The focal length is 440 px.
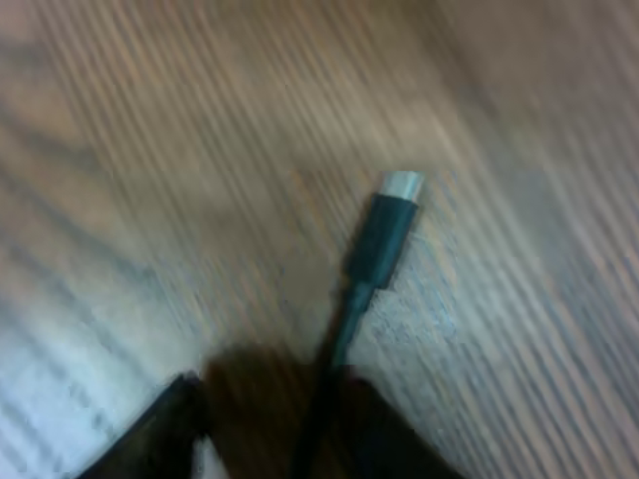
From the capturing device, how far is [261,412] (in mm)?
103

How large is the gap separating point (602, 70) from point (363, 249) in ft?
0.248

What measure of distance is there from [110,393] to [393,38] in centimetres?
11.4

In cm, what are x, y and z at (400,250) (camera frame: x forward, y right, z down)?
(10.4, 1.9, 0.3)

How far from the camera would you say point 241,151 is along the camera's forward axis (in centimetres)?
10.9

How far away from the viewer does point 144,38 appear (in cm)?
11.2

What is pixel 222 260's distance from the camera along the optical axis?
0.107 metres

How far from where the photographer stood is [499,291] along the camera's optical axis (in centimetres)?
10.8

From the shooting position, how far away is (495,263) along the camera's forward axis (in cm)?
10.9

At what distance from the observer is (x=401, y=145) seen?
11.1 cm

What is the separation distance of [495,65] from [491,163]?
26 millimetres

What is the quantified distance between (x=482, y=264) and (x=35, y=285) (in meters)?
0.111

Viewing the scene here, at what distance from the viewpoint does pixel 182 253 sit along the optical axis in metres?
0.106

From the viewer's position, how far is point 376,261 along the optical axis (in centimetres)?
10.2

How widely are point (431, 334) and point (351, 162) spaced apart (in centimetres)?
4.6

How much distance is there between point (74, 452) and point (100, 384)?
1.8cm

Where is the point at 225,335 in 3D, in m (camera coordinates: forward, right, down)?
(0.105, -0.023, 0.023)

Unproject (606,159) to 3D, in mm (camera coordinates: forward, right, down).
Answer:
(112, 70, -20)
